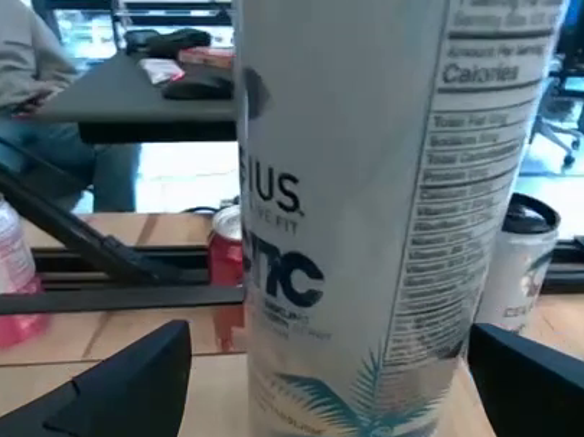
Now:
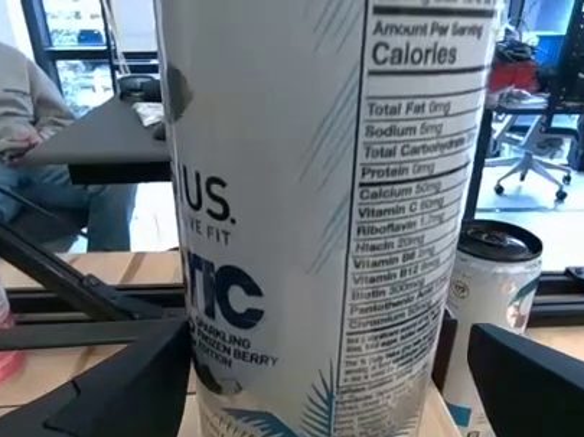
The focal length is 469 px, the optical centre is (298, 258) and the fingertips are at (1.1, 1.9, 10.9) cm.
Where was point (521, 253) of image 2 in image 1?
[538, 224]
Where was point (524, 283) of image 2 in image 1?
[539, 254]
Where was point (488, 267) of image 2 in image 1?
[505, 238]
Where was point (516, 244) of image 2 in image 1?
[534, 216]
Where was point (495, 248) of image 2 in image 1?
[513, 220]
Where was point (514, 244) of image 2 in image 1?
[532, 216]
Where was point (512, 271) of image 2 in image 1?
[529, 243]
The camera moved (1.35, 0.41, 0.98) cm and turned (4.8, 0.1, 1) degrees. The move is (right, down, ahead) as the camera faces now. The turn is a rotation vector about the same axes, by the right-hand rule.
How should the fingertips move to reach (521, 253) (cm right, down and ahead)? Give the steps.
Match in image 1: (538, 224)
Lens distortion: small
Corrected for the turn = (538, 224) rotated by (-4.8, -0.1, -1) degrees = (536, 259)
Disparity in x = 536 - 521 = 15 px
Pixels from centre = 536 - 298 = 238 px
Depth = (focal length * move right - pixels from centre * move ahead) / disparity = (469 * 1.35 - 238 * 0.98) / 15 = (633.15 - 233.24) / 15 = 399.91 / 15 = 26.7 cm
Right of the camera = (x - centre x) * depth / focal length = (521 - 298) * 26.7 / 469 = 12.7 cm
Down from the camera = (y - centre y) * depth / focal length = (253 - 258) * 26.7 / 469 = -0.3 cm
From the fingertips = (right, down, depth) - fingertips = (12.7, -0.3, 26.7) - (1.1, 1.9, 10.9) = (11.6, -2.2, 15.8) cm
Between the fingers? no
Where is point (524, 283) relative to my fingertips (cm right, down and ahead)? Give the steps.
Match in image 1: (539, 254)
Lens distortion: small
Corrected for the turn = (539, 254) rotated by (-4.8, -0.1, -1) degrees = (539, 289)
Disparity in x = 539 - 524 = 15 px
Pixels from centre = 539 - 298 = 241 px
Depth = (focal length * move right - pixels from centre * move ahead) / disparity = (469 * 1.35 - 241 * 0.98) / 15 = (633.15 - 236.18) / 15 = 396.97 / 15 = 26.5 cm
Right of the camera = (x - centre x) * depth / focal length = (524 - 298) * 26.5 / 469 = 12.8 cm
Down from the camera = (y - centre y) * depth / focal length = (283 - 258) * 26.5 / 469 = 1.4 cm
From the fingertips = (right, down, depth) - fingertips = (12.8, 1.4, 26.5) - (1.1, 1.9, 10.9) = (11.7, -0.5, 15.6) cm
Between the fingers? no
